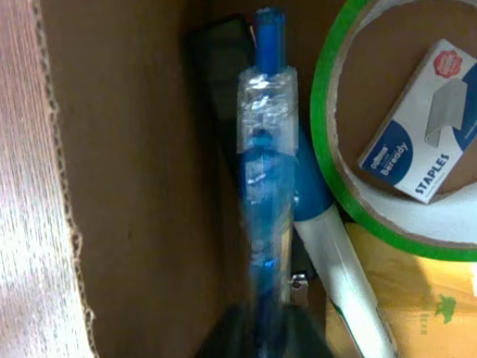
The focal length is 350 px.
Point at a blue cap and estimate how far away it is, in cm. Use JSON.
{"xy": [268, 56], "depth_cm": 7.8}
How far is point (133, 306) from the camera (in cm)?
7.7
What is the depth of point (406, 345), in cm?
15.1
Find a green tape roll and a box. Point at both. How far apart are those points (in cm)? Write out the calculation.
Green tape roll: at (450, 251), depth ≈ 10.2 cm
Box: at (452, 97), depth ≈ 12.4 cm
Difference in the image plane ≈ 5.2 cm
Depth difference = 12.4 - 10.2 = 2.2 cm
Straight-line distance = sqrt(difference in the image plane^2 + depth difference^2) = sqrt(5.2^2 + 2.2^2) = 5.6 cm
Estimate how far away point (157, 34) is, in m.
0.088
